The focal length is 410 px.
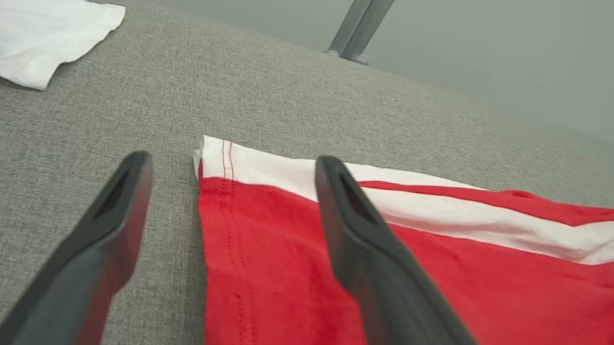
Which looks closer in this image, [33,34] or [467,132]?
[33,34]

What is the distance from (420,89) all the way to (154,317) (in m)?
0.349

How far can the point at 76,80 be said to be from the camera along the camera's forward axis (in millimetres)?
222

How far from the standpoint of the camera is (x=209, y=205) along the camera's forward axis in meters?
0.196

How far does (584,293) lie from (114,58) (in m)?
0.331

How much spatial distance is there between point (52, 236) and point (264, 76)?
0.206 m

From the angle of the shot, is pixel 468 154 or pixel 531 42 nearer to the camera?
pixel 468 154

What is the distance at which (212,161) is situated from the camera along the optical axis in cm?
21.2

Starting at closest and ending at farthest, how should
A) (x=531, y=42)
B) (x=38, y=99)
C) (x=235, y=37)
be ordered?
(x=38, y=99) → (x=235, y=37) → (x=531, y=42)

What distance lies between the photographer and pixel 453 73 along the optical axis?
2.786 ft

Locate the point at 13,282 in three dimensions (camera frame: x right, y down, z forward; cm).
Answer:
(-11.1, 4.3, 13.9)

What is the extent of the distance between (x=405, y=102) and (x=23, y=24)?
1.016 ft

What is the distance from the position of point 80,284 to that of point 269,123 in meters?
0.216

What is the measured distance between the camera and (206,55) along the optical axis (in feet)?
1.008

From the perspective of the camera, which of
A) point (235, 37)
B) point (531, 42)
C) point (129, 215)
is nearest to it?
point (129, 215)

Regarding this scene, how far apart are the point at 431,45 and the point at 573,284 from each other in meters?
0.595

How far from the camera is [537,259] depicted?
0.941 feet

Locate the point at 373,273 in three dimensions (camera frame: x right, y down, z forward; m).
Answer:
(0.012, 0.019, 0.083)

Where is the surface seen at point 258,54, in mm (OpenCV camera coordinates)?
(-41, -101, 348)

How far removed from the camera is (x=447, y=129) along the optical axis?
38.1cm

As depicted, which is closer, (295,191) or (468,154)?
(295,191)

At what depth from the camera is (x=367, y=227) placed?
91mm

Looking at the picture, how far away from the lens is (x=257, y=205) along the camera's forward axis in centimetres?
21.0
